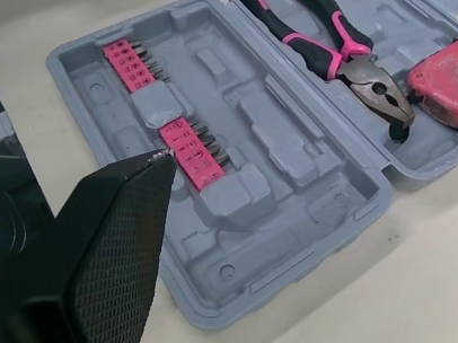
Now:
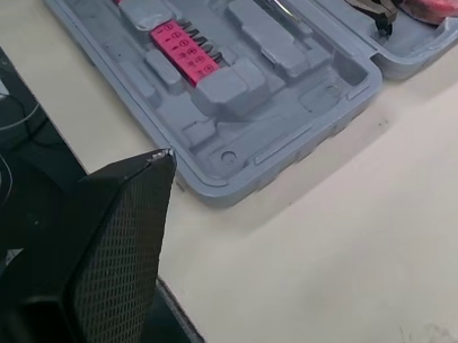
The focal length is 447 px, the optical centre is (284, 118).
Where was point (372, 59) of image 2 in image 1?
[384, 171]
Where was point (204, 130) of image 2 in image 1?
[204, 242]
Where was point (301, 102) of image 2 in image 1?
[307, 215]
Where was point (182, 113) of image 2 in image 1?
[182, 223]
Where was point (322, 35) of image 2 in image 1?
[333, 141]
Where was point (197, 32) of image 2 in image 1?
[207, 130]
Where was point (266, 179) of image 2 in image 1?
[263, 305]
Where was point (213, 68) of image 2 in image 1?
[218, 174]
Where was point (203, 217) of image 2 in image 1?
[195, 341]
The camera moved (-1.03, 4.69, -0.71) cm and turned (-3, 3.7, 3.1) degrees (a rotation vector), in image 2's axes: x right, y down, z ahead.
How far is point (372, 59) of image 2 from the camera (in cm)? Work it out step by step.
Match in image 1: (384, 171)
Lens distortion: small
With the camera's turn undone = (384, 171) rotated by (3, -3.7, -3.1) degrees = (356, 142)
Parallax in y = 142 − 59 = 83 px
Pixels from centre = 142 − 118 = 24 px
Depth = (focal length × move down − pixels from centre × move ahead) ÷ parallax = (447 × 4.69 − 24 × (-0.71)) ÷ 83 = (2096.43 − (-17.04)) ÷ 83 = 2113.47 ÷ 83 = 25.5 cm
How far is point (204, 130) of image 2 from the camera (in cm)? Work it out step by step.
Match in image 1: (204, 242)
Lens distortion: small
With the camera's turn undone = (204, 242) rotated by (3, -3.7, -3.1) degrees = (181, 223)
Parallax in y = 223 − 130 = 93 px
Pixels from centre = 223 − 118 = 105 px
Depth = (focal length × move down − pixels from centre × move ahead) ÷ parallax = (447 × 4.69 − 105 × (-0.71)) ÷ 93 = (2096.43 − (-74.55)) ÷ 93 = 2170.98 ÷ 93 = 23.3 cm
